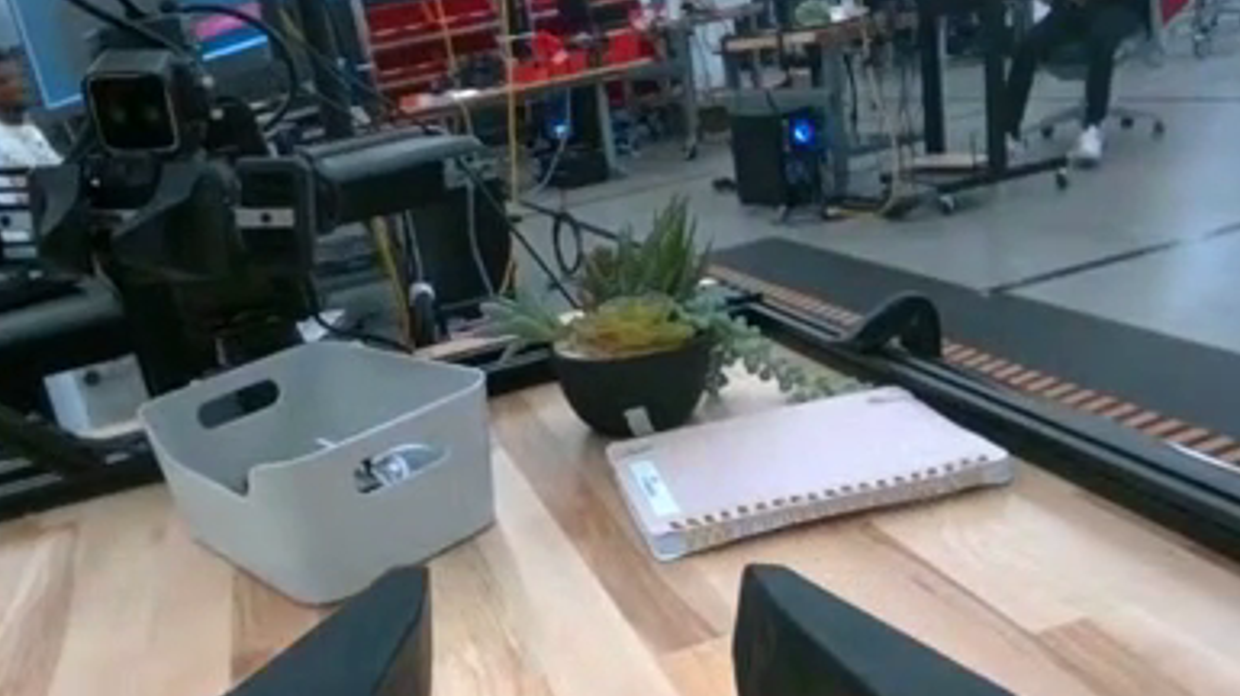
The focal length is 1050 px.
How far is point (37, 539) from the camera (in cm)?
66.7
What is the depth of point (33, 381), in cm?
120.1
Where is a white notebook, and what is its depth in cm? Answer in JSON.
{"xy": [735, 478], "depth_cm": 53.9}
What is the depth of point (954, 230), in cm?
471.3
